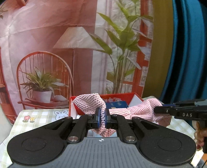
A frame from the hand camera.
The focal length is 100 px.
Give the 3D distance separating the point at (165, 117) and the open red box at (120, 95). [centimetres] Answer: 26.1 cm
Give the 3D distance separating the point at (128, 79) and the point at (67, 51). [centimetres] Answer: 41.8 cm
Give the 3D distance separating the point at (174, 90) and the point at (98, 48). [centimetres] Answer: 70.9 cm
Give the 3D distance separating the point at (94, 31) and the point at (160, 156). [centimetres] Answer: 54.6 cm
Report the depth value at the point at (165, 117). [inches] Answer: 7.2 in
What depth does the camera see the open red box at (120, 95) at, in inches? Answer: 17.0 in
